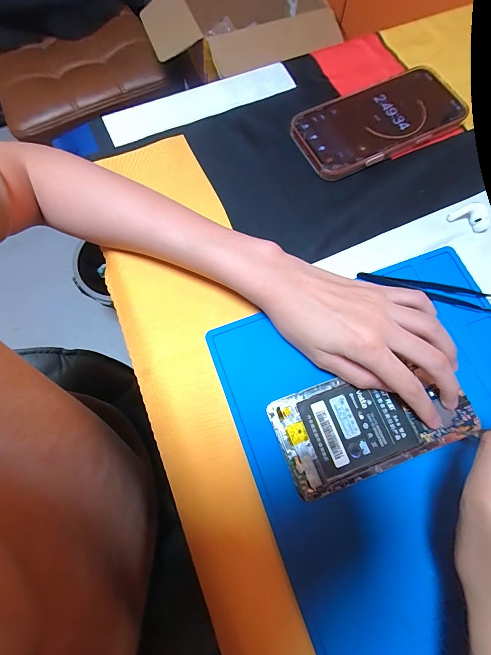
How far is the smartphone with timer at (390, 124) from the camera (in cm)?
31.7
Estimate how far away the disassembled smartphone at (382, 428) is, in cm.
23.1
